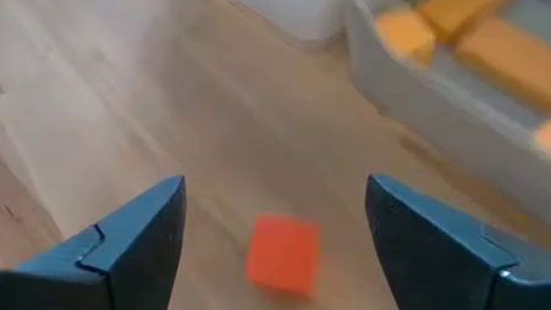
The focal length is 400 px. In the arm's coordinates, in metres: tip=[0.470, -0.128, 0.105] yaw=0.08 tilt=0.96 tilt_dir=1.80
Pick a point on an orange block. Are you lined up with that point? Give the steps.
Orange block: at (281, 264)
Going straight down, the gripper lands at: (304, 261)
Gap right in the picture ≈ -0.010 m
Gap up in the picture ≈ 0.000 m
Picture right, in the arm's axes = (cos(yaw), sin(yaw)) = (cos(0.08), sin(0.08)) = (0.997, 0.080)
Picture up, in the arm's axes = (-sin(yaw), cos(yaw)) = (-0.080, 0.997)
Move = gap right * picture right + gap up * picture up = -0.010 * (0.997, 0.080) + 0.000 * (-0.080, 0.997) = (-0.010, -0.001) m
Goal = tip + move = (0.470, -0.128) + (-0.010, -0.001) = (0.460, -0.129) m
Distance to move = sqrt((-0.010)^2 + (-0.001)^2) = 0.010 m
Lined up (within 0.02 m)? 0.010 < 0.02, so yes
